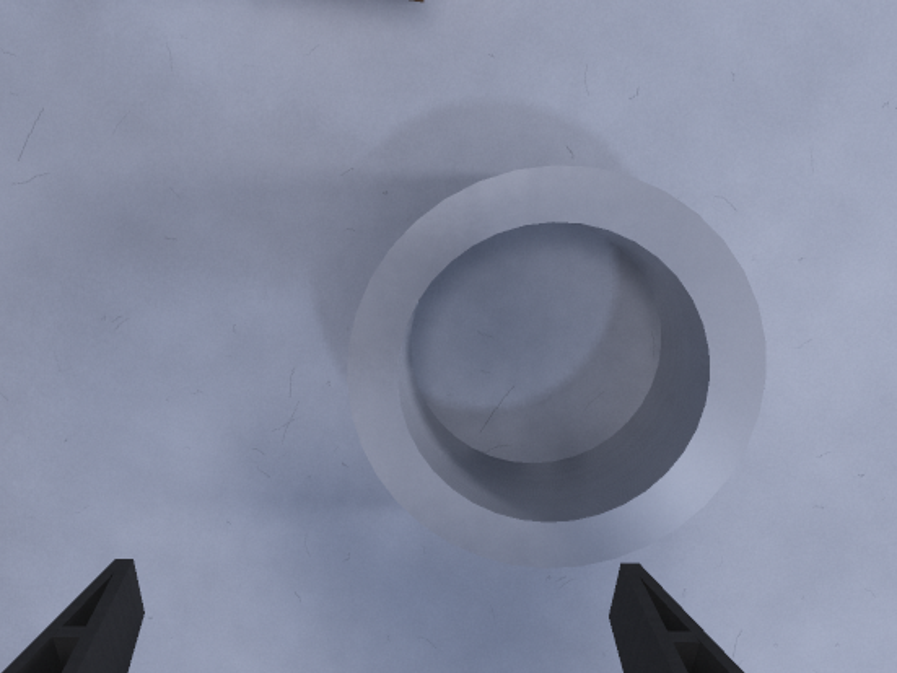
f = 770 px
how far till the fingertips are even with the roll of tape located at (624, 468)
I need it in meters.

0.087 m.

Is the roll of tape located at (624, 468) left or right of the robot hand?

Right.

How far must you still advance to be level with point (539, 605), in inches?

3.8 in.

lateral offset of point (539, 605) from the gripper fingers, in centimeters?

5.4 cm right.

